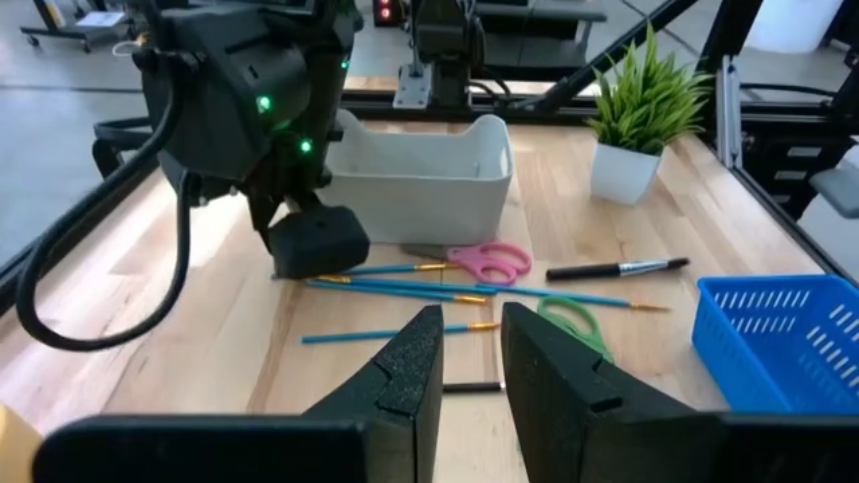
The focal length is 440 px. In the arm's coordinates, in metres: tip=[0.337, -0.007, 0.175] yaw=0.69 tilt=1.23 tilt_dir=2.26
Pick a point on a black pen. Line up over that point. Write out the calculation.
Black pen: pixel (618, 270)
Going straight down, the gripper lands: below the image
Offset right in the image: about 0.160 m
Offset up in the image: about 0.222 m
Image right, in the arm's axes = (cos(yaw), sin(yaw)) = (cos(0.69), sin(0.69)) = (0.771, 0.637)
Image up, in the arm's axes = (-sin(yaw), cos(yaw)) = (-0.637, 0.771)
Move = offset right * image right + offset up * image up = 0.160 * (0.771, 0.637) + 0.222 * (-0.637, 0.771) = (-0.018, 0.273) m
Target = tip + move = (0.337, -0.007) + (-0.018, 0.273) = (0.319, 0.266) m
Distance to move = sqrt((-0.018)^2 + 0.273^2) = 0.274 m
Lined up to begin with (within 0.02 m)? 0.274 >= 0.02, so no
